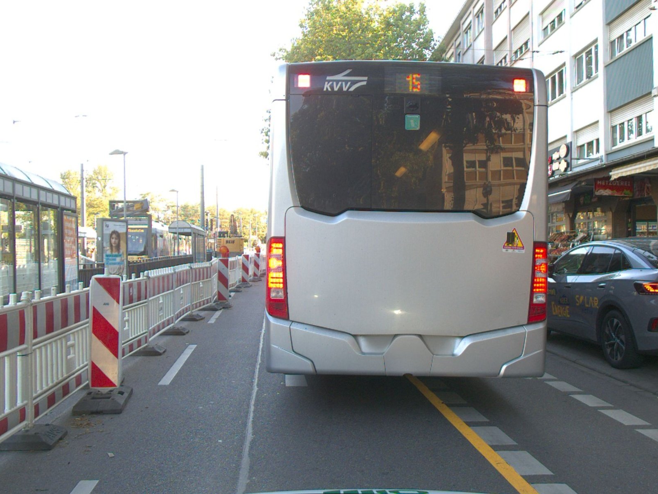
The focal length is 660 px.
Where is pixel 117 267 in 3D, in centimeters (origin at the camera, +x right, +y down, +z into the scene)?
(-697, 65, 2196)

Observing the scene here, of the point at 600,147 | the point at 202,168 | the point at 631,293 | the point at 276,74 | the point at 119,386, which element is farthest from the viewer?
the point at 202,168

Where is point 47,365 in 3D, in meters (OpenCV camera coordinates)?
(-2.46, 0.99, 5.86)

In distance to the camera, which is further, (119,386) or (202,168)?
(202,168)

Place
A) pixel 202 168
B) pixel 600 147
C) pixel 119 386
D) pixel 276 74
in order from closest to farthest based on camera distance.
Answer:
pixel 276 74, pixel 119 386, pixel 600 147, pixel 202 168

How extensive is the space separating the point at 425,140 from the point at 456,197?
0.54 meters

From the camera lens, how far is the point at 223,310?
52.4ft

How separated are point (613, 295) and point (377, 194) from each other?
4.41 metres

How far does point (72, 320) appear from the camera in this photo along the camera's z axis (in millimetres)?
6188

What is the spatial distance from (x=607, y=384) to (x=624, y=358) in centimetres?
95

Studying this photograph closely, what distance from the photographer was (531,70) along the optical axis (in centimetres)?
575

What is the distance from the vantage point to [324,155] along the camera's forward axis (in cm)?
569

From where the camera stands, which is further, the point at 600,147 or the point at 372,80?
the point at 600,147

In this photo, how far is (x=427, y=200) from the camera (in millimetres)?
5701

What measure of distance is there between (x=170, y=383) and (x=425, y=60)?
4218 millimetres

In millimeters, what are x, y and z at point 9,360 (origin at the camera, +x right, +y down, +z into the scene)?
(-2263, 762, 4750)

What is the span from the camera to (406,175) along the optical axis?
567cm

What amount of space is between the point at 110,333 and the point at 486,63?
13.8 feet

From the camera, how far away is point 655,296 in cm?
781

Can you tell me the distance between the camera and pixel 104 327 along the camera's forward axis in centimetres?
636

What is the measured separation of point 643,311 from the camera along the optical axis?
793 cm

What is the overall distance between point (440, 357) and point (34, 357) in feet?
10.6
